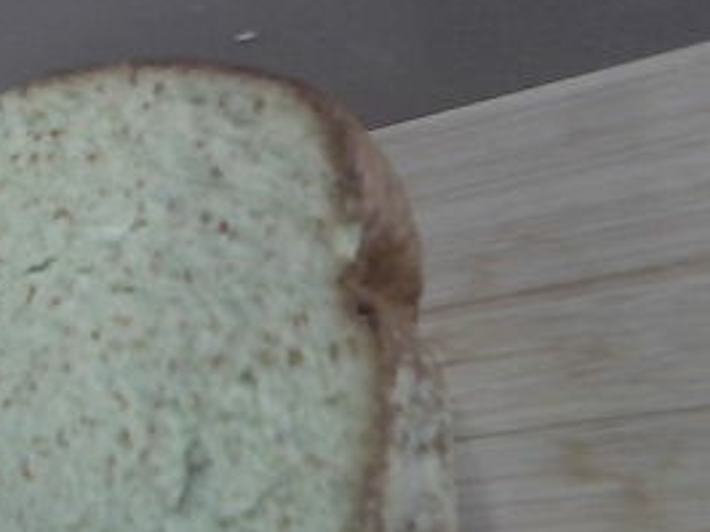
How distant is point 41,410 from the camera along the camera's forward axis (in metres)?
0.145

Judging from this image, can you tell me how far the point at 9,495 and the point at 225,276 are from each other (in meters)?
0.037

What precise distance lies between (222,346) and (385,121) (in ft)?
0.369

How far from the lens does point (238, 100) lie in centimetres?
14.6

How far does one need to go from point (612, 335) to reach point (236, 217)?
9.9 centimetres

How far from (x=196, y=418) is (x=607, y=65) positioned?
0.125 m

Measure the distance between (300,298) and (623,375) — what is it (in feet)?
0.319

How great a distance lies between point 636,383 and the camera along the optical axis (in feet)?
0.720

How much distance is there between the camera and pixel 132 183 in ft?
0.482

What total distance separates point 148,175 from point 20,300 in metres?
0.022

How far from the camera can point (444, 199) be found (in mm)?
232

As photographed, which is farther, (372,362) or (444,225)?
(444,225)

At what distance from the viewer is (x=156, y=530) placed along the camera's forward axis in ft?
0.452

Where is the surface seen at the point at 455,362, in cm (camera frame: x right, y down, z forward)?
(1.8, 1.7, 22.9)

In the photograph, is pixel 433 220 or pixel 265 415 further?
pixel 433 220

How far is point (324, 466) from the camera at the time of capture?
0.441ft

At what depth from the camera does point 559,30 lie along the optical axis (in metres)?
0.235

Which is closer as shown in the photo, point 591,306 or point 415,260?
point 415,260

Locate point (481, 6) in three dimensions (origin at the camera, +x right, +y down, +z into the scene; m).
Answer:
(0.024, -0.050, 0.240)

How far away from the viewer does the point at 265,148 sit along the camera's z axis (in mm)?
143

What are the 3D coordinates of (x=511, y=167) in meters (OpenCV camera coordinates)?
(0.028, -0.018, 0.229)
